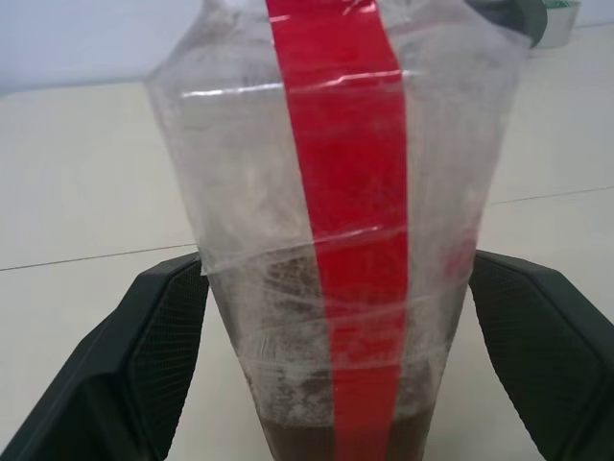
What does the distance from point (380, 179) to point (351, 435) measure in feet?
0.166

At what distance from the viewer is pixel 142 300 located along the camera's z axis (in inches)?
2.66

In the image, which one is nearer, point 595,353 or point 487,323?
point 595,353

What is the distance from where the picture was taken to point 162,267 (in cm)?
7.8

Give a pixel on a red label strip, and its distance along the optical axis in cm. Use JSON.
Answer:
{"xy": [336, 192], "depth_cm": 5.8}

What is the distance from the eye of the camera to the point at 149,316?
64 millimetres

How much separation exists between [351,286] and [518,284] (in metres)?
0.038

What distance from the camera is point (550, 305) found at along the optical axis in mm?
66

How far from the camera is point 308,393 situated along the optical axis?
72 mm

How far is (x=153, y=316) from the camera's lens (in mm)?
65

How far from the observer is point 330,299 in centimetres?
6.3

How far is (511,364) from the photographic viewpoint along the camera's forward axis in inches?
2.99

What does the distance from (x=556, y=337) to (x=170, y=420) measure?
0.233ft

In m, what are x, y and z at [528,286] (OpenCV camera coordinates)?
(0.042, 0.010, 0.072)

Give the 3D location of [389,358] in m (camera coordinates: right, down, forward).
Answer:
(0.014, 0.022, 0.065)

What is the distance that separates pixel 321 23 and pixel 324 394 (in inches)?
2.57
